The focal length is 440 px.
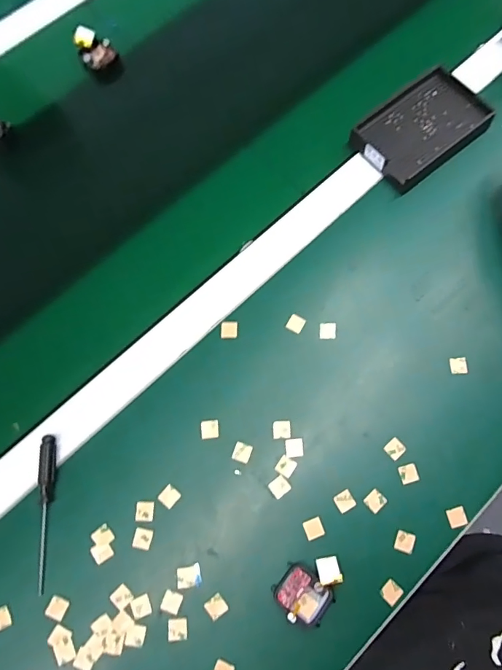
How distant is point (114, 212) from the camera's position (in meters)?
0.749

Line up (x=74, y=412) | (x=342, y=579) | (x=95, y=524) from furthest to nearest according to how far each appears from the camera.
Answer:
(x=74, y=412) → (x=95, y=524) → (x=342, y=579)

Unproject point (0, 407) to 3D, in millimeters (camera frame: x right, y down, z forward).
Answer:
(-240, 72, 445)

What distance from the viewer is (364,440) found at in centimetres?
39.7

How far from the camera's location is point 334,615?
34.4cm

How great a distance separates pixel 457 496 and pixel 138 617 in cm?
29.7

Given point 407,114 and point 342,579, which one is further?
point 407,114

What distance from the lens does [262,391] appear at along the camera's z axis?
1.373 feet

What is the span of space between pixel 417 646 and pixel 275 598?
116 mm

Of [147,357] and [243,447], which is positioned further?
[147,357]

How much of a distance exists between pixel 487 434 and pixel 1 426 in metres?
0.456

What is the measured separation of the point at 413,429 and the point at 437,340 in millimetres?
93

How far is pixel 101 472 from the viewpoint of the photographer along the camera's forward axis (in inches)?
16.02

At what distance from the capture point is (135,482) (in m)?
0.401

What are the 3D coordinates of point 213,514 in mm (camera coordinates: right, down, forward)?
(-33, 162, 388)

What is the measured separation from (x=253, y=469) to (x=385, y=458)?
0.122 metres

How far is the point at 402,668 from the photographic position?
0.292 m

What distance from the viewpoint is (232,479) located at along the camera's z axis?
39.5 cm

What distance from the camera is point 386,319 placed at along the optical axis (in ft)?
1.410

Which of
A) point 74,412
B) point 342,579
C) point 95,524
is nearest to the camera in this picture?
point 342,579

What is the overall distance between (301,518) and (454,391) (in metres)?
0.188

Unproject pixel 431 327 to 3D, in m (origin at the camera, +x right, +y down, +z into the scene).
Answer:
(0.180, -0.006, 0.425)

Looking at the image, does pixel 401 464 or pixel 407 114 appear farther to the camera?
pixel 407 114
